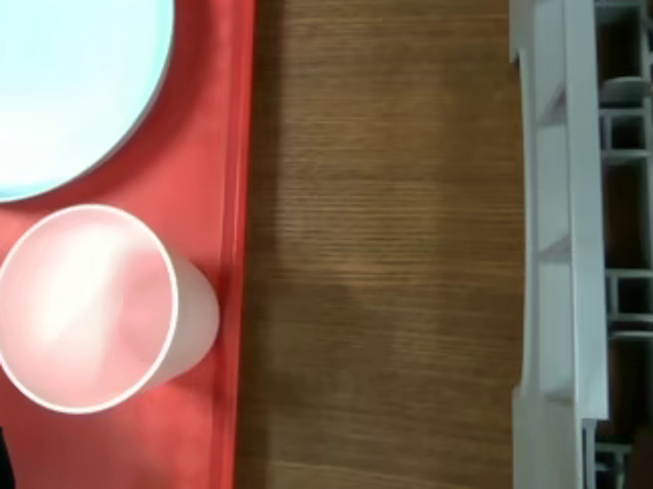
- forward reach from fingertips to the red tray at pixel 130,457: 164 millimeters
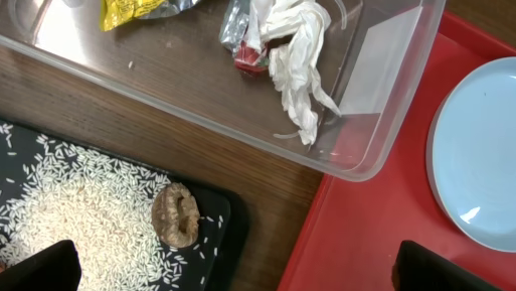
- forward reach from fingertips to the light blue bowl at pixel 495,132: 228 millimeters
